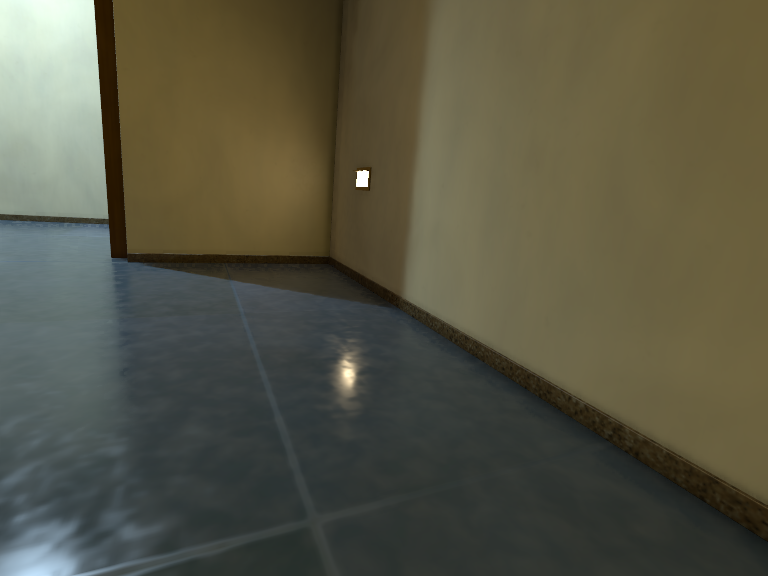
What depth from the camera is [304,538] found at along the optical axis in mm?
430

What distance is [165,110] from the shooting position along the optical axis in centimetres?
163.5

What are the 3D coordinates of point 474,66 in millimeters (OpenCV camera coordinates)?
(218, -533, 974)

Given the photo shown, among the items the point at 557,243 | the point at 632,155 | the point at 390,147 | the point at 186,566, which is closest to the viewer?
the point at 186,566

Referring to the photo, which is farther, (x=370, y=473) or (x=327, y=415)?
(x=327, y=415)

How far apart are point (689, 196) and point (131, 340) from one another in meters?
1.071

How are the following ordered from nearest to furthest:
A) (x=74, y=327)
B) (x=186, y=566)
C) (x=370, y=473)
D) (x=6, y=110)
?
(x=186, y=566), (x=370, y=473), (x=74, y=327), (x=6, y=110)

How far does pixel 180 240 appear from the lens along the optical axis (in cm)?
176.8

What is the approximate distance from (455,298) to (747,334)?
0.622 meters

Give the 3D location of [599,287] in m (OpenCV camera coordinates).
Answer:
(0.363, -0.001, 0.681)

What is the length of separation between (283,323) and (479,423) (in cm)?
61.9

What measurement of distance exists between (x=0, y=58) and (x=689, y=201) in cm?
360.0

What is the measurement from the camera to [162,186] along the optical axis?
1.692 meters

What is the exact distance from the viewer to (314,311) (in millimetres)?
1237

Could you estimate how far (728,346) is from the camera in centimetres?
51.7

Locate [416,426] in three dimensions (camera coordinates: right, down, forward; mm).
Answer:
(53, 226, 660)

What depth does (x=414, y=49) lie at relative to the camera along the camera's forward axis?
1.237 meters

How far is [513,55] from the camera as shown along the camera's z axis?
85.5cm

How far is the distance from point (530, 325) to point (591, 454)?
27.0 centimetres

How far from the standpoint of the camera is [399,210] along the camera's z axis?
134.7 centimetres

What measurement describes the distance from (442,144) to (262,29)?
3.741 feet

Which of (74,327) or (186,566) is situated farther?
(74,327)
